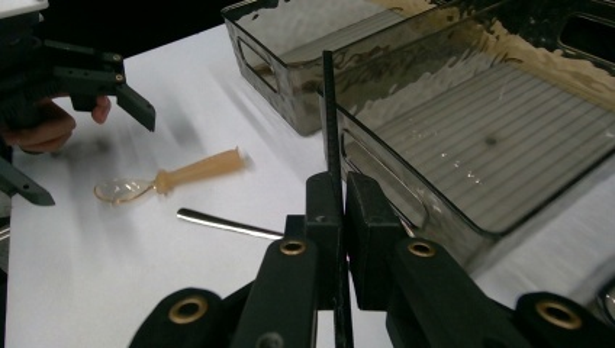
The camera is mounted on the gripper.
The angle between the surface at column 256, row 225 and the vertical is 90°.
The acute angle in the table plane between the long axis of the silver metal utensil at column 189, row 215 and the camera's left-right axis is 19°.
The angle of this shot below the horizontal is 50°.
